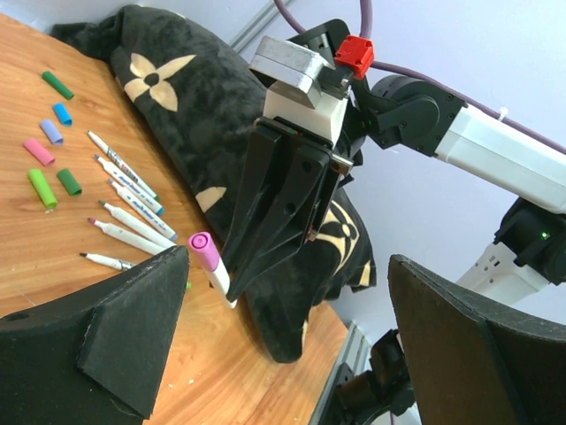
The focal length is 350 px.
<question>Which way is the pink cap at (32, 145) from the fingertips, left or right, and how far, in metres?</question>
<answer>0.276 left</answer>
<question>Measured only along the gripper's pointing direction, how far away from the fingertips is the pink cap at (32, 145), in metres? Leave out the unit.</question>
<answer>0.202</answer>
